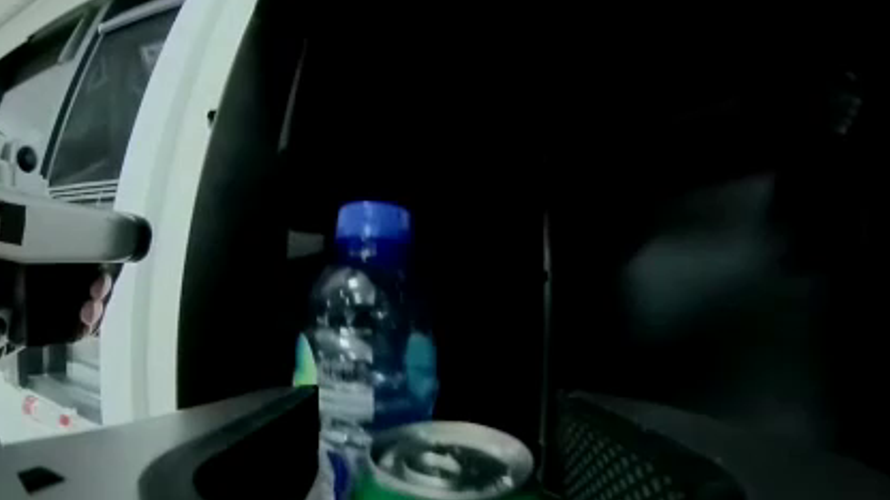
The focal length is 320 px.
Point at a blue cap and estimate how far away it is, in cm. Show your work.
Location: (358, 219)
Edge pixels: (339, 220), (409, 223)
Span in the image = √((409 − 339)² + (223 − 220)²) = 70 px
Actual span ≈ 3.4 cm
Distance from the camera = focal length × actual span / span in the image = 320 × 3.4 / 70 = 15.5 cm
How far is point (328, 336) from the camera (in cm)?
13.5
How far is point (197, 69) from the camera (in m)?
0.522
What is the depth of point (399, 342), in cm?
14.8
